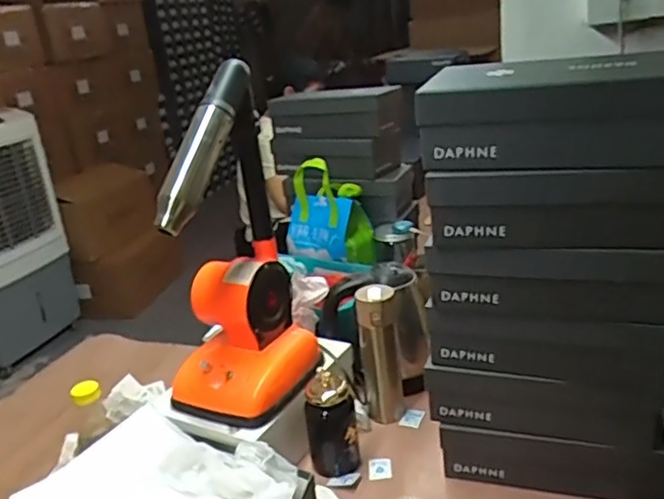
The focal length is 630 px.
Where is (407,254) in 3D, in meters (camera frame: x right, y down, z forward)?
(0.177, 0.012, 1.472)

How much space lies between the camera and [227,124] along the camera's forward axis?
0.88m

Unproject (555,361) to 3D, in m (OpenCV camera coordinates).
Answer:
(0.288, 0.145, 0.815)

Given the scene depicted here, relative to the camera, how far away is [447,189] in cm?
76.0

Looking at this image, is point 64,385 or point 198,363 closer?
point 198,363

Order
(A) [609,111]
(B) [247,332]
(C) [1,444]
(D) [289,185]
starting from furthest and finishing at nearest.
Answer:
(D) [289,185]
(C) [1,444]
(B) [247,332]
(A) [609,111]

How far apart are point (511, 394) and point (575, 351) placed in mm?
111

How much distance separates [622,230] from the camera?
2.379 ft

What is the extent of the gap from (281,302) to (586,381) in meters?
0.47

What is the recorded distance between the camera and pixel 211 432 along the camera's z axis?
942 mm

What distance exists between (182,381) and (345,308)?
32.3 cm

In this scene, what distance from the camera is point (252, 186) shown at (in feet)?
3.29

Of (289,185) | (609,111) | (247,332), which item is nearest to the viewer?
(609,111)

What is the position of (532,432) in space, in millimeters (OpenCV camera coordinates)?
(276, 252, 870)

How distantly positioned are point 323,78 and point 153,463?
154.6 centimetres

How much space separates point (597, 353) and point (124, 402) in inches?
29.24

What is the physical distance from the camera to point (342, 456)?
3.288 feet

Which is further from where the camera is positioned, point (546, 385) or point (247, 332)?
point (247, 332)

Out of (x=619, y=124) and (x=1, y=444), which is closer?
(x=619, y=124)

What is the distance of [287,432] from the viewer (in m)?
0.97

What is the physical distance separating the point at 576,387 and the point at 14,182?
2507 millimetres

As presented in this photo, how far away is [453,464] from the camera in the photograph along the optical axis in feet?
3.08

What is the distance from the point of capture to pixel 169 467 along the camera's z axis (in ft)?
2.97
